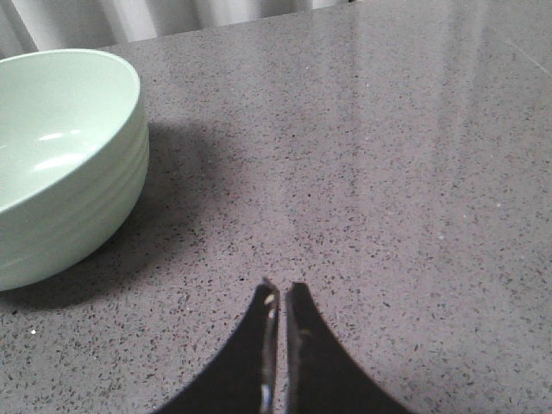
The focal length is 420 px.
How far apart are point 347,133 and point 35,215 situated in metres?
0.247

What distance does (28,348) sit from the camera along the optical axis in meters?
0.254

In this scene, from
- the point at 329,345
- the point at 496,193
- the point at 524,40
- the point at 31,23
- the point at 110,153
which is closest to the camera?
the point at 329,345

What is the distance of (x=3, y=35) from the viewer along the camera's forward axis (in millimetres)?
575

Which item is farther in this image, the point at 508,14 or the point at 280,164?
the point at 508,14

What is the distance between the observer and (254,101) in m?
0.427

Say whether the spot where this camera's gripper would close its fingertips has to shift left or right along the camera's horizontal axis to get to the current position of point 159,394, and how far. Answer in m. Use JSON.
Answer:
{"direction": "left", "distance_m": 0.064}

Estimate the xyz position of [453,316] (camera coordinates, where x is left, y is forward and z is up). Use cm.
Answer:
(-9.6, 23.4, -6.5)

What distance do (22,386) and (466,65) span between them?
442 millimetres

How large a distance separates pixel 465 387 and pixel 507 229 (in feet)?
0.364

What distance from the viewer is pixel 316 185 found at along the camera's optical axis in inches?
12.80

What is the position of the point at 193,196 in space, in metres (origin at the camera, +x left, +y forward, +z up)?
(0.068, 0.334, 0.002)

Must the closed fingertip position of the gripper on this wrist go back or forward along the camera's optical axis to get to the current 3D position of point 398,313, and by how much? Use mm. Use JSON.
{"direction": "forward", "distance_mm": 122}

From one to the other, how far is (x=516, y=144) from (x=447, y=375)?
0.199 metres

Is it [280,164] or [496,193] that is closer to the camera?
[496,193]

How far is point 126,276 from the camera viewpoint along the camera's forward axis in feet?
0.934

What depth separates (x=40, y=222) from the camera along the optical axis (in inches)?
8.42

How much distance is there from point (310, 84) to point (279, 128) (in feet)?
0.257

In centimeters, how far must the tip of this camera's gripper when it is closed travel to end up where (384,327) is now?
13.7

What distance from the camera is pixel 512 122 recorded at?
1.138ft

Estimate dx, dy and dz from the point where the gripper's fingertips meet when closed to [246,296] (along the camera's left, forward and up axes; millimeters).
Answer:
(21, 144, -29)

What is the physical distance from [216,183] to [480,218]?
196 millimetres

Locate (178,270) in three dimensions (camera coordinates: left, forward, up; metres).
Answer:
(0.068, 0.283, -0.048)

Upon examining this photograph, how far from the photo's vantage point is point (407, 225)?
0.285 metres

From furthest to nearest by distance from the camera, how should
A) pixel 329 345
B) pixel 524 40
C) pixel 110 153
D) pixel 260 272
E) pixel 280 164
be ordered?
1. pixel 524 40
2. pixel 280 164
3. pixel 260 272
4. pixel 110 153
5. pixel 329 345

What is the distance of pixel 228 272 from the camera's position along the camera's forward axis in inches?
10.86

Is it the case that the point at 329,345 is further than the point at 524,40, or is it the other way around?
the point at 524,40
